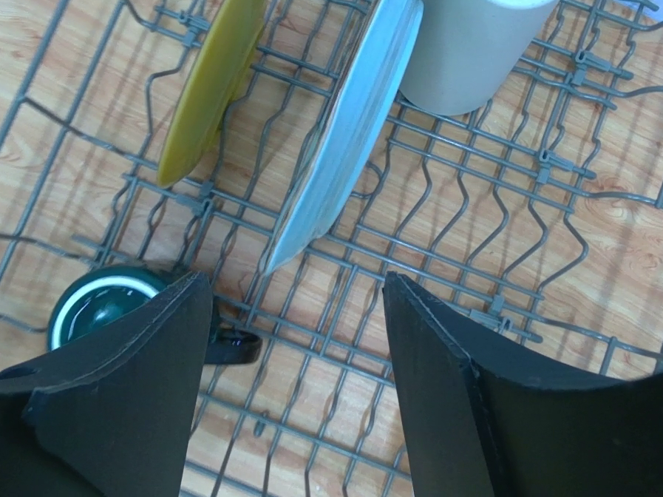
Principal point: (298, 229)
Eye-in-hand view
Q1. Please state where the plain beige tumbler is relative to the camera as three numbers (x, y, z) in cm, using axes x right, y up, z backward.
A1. 9.4, 11.1, -23.1

